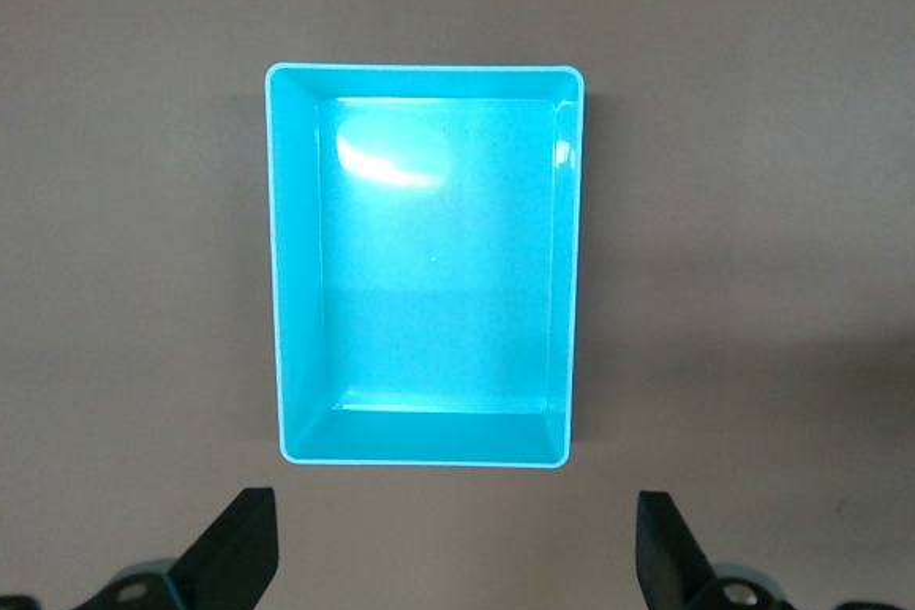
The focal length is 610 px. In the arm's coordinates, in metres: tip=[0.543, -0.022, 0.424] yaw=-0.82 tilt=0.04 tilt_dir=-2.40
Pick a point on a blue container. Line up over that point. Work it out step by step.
Blue container: at (296, 274)
Going straight down, the gripper lands at: (484, 303)
Gap right in the picture ≈ -0.160 m
Gap up in the picture ≈ 0.037 m
Picture right, in the arm's axes = (cos(yaw), sin(yaw)) = (cos(-0.82), sin(-0.82)) = (0.682, -0.731)
Picture up, in the arm's axes = (-sin(yaw), cos(yaw)) = (0.731, 0.682)
Move = gap right × picture right + gap up × picture up = -0.160 × (0.682, -0.731) + 0.037 × (0.731, 0.682) = (-0.082, 0.142) m
New position = tip + move = (0.543, -0.022) + (-0.082, 0.142) = (0.461, 0.120) m
Distance to move = √((-0.082)² + 0.142²) = 0.164 m
Lined up before the move (within 0.02 m)? 0.164 ≥ 0.02, so no
